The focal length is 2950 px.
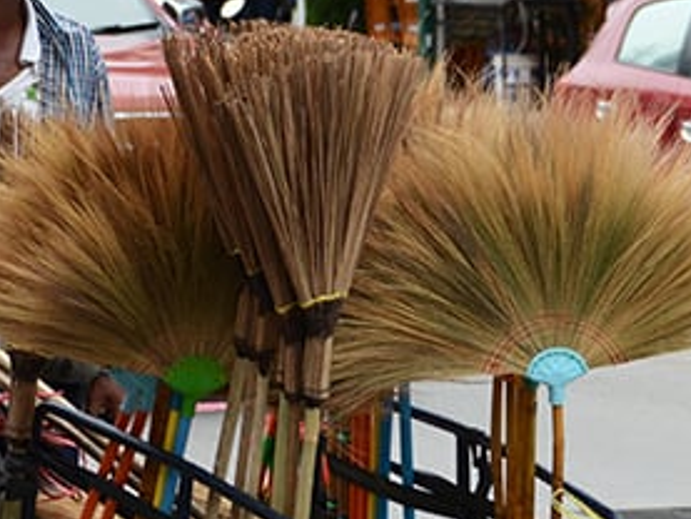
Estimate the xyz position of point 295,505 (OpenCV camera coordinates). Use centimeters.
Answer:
(-7, 34, 408)

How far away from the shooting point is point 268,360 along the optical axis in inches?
164

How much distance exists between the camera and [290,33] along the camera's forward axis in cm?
403

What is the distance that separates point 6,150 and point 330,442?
685 mm

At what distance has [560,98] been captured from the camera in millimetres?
4477

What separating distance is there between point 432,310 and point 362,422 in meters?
0.42

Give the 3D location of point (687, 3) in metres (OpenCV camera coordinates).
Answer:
(1.73, -1.30, 14.97)

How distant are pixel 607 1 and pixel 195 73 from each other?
61.6 ft

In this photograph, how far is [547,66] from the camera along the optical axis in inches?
836

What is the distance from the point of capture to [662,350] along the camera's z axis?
4.32 m

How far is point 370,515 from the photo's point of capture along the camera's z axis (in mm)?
4604

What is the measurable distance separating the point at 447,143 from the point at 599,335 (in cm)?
36

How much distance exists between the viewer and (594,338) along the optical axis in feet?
14.1

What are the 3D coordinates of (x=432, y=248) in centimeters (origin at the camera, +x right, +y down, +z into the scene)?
(12, -2, 420)

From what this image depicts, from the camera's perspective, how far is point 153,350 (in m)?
4.21

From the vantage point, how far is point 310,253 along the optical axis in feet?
13.2
